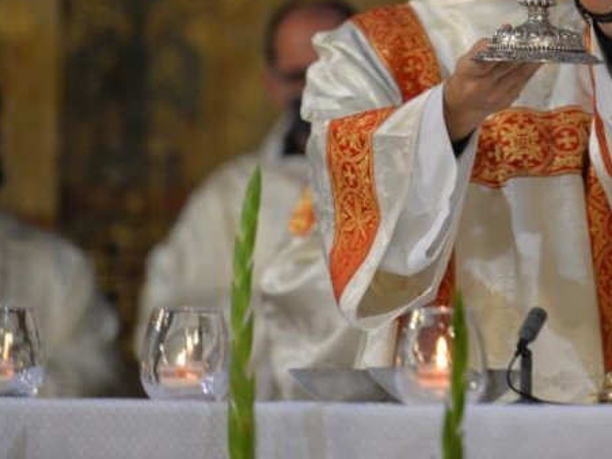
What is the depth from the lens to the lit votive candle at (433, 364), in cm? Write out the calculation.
Edge pixels: (433, 328), (432, 399)
True size across the line of sight ≈ 7.5 cm
Apparent size = sqrt((433 - 432)^2 + (399 - 328)^2) = 71 px
Focal length ≈ 5700 px
Distance = focal length * true size / apparent size = 5700 * 7.5 / 71 = 602.1 cm
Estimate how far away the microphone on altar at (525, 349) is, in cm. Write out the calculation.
Edge pixels: (531, 307), (520, 401)
True size across the line of sight ≈ 11.0 cm
Apparent size = sqrt((531 - 520)^2 + (401 - 307)^2) = 95 px
Distance = focal length * true size / apparent size = 5700 * 11.0 / 95 = 660.0 cm
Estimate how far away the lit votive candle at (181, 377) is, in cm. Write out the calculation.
Edge pixels: (159, 373), (203, 377)
True size across the line of sight ≈ 4.9 cm
Apparent size = sqrt((203 - 159)^2 + (377 - 373)^2) = 44 px
Distance = focal length * true size / apparent size = 5700 * 4.9 / 44 = 634.8 cm
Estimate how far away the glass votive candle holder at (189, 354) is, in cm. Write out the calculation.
Edge pixels: (184, 307), (184, 400)
True size across the line of sight ≈ 10.3 cm
Apparent size = 400 - 307 = 93 px
Distance = focal length * true size / apparent size = 5700 * 10.3 / 93 = 631.3 cm
